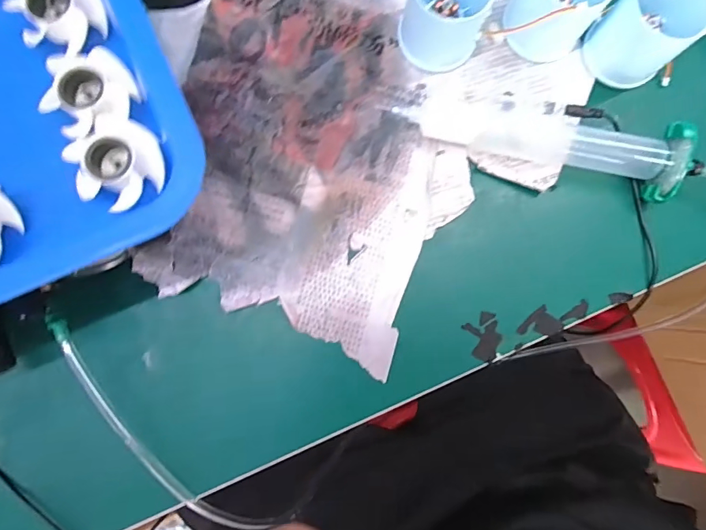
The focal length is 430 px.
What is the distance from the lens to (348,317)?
0.925ft

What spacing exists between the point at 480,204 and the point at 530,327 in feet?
0.292

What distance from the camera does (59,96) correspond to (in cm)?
20.4

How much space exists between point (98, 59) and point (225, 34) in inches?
3.87

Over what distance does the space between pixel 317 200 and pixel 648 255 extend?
228mm

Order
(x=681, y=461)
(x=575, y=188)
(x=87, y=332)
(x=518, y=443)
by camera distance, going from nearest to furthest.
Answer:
(x=87, y=332) < (x=575, y=188) < (x=518, y=443) < (x=681, y=461)

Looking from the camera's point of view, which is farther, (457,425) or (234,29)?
(457,425)

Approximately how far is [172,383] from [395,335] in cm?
15.2

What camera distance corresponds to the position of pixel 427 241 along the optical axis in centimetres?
28.8

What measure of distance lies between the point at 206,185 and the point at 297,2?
0.471ft

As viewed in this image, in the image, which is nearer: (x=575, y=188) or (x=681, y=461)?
(x=575, y=188)

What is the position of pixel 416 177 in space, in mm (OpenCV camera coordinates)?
(43, -60, 292)

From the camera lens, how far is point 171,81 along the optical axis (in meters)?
0.197

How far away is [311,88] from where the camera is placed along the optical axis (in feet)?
0.958

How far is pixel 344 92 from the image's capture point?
0.294 m

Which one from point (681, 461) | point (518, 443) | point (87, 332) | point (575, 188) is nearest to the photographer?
point (87, 332)

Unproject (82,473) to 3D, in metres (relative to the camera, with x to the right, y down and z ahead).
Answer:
(-0.175, 0.135, 0.271)

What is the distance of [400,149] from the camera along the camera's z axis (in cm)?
29.5

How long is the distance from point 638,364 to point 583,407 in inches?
10.34

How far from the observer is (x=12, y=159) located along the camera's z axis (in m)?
0.230

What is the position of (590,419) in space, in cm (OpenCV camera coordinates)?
(23.6, 15.3, 42.8)

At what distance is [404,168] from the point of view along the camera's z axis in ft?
0.960

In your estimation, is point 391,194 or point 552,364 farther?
point 552,364
